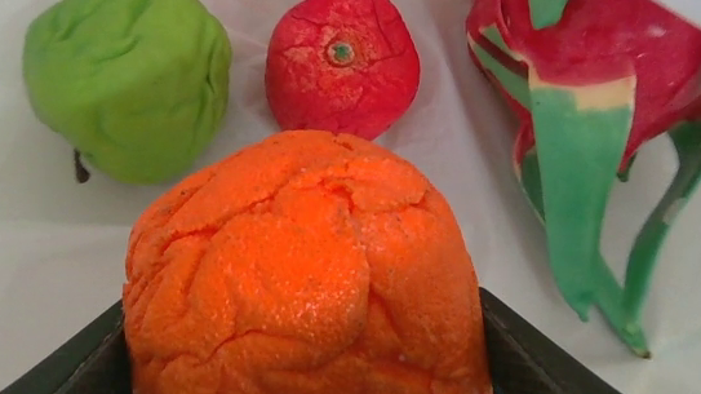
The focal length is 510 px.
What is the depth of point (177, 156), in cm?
16.9
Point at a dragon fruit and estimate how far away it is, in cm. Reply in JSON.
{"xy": [599, 71], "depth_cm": 16.0}
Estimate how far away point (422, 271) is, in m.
0.072
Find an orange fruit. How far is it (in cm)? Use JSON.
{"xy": [301, 304], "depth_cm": 6.6}
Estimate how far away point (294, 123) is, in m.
0.183
